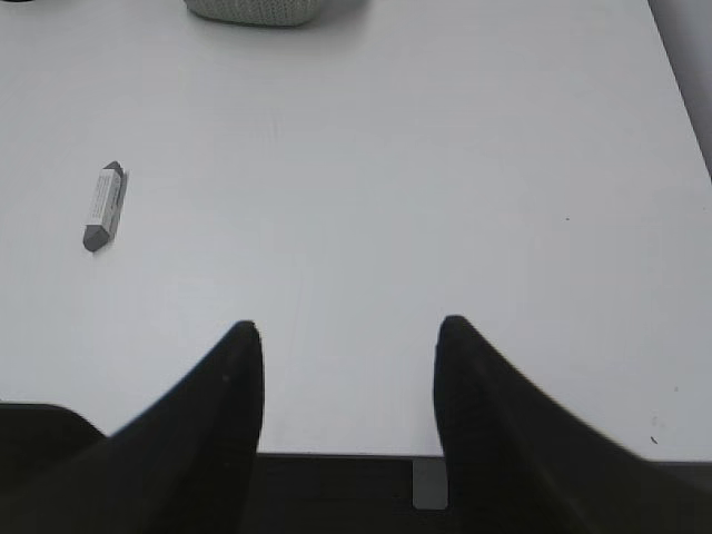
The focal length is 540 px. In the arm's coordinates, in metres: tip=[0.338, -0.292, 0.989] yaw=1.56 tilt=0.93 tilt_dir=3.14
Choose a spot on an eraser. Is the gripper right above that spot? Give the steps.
Eraser: at (104, 207)
Where the gripper would land: (350, 476)
Gap right in the image ~ -0.160 m
Gap up in the image ~ 0.163 m
Image right, in the arm's axes = (cos(yaw), sin(yaw)) = (cos(1.56), sin(1.56)) = (0.011, 1.000)
Image up, in the arm's axes = (-sin(yaw), cos(yaw)) = (-1.000, 0.011)
Move = gap right * image right + gap up * image up = -0.160 * (0.011, 1.000) + 0.163 * (-1.000, 0.011) = (-0.165, -0.158) m
Target = tip + move = (0.338, -0.292) + (-0.165, -0.158) = (0.173, -0.450) m
Distance to move = sqrt((-0.165)**2 + (-0.158)**2) = 0.228 m
Lined up (within 0.02 m)? 0.228 >= 0.02, so no
